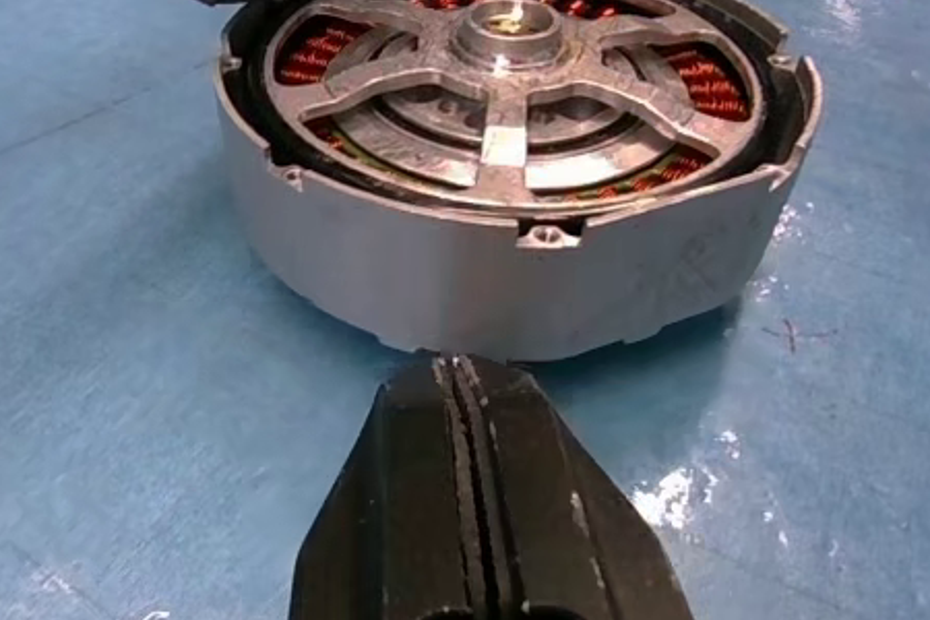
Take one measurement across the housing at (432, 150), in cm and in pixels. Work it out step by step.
Physical span ≈ 8.0 cm
Edges: (226, 150), (804, 150)
Span in the image = 804 - 226 = 578 px
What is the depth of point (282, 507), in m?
0.109
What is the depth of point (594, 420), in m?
0.119
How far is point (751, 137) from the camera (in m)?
0.115
